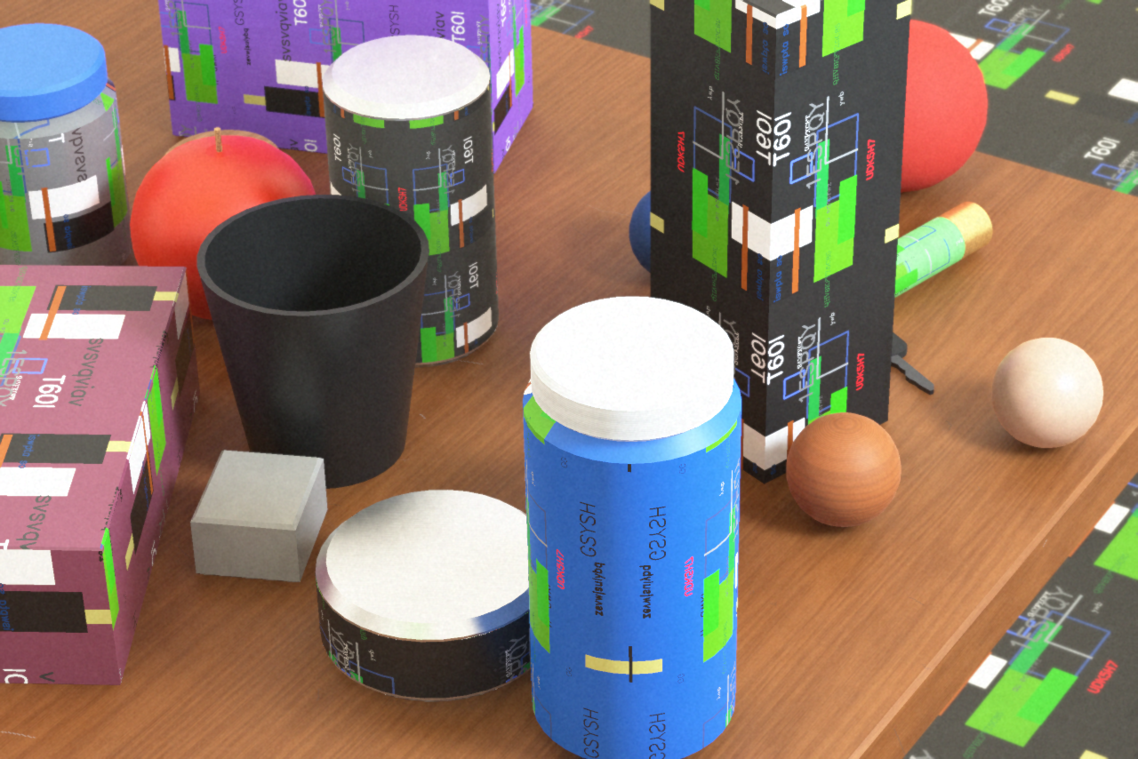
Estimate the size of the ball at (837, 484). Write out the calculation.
Real size ≈ 4.2 cm
Edge pixels: (825, 523), (861, 416)
Size in pixels = √((861 - 825)² + (523 - 416)²) = 113 px
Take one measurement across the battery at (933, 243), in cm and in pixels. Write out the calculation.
Real size ≈ 2.0 cm
Edge pixels: (923, 225), (947, 267)
Size in pixels = √((947 - 923)² + (267 - 225)²) = 48 px
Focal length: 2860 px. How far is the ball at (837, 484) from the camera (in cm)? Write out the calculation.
Depth = focal length × real size / size in pixels = 2860 × 4.2 / 113 = 106.3 cm
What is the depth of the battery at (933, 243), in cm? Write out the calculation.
Depth = focal length × real size / size in pixels = 2860 × 2.0 / 48 = 119.2 cm
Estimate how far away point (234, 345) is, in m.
1.07
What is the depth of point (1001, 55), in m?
3.25
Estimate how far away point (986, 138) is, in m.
3.10
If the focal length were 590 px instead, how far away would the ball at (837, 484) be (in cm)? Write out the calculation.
Depth = focal length × real size / size in pixels = 590 × 4.2 / 113 = 21.9 cm
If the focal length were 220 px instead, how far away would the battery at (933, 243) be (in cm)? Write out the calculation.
Depth = focal length × real size / size in pixels = 220 × 2.0 / 48 = 9.2 cm
